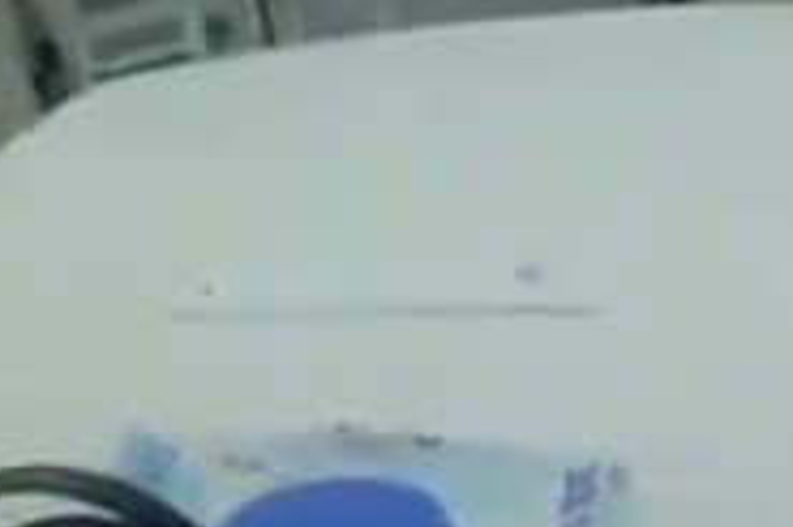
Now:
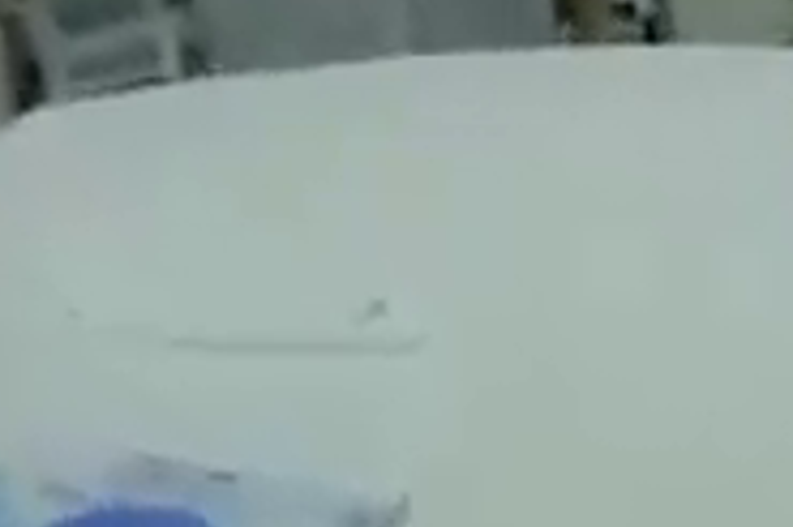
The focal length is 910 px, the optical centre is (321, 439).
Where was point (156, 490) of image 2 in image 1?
[354, 460]
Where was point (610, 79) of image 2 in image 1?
[689, 41]
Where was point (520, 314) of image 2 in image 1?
[671, 274]
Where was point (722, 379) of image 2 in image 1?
out of view
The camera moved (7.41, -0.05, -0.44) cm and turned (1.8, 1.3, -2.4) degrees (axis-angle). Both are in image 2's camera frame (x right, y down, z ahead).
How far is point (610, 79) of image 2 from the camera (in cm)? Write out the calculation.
Same point in image 1: (689, 41)
Lens distortion: too large to triangulate
Depth by eye ≈ 76.2 cm
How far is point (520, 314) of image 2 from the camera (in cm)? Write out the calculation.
Same point in image 1: (671, 274)
Lens distortion: too large to triangulate
Depth by eye ≈ 45.6 cm
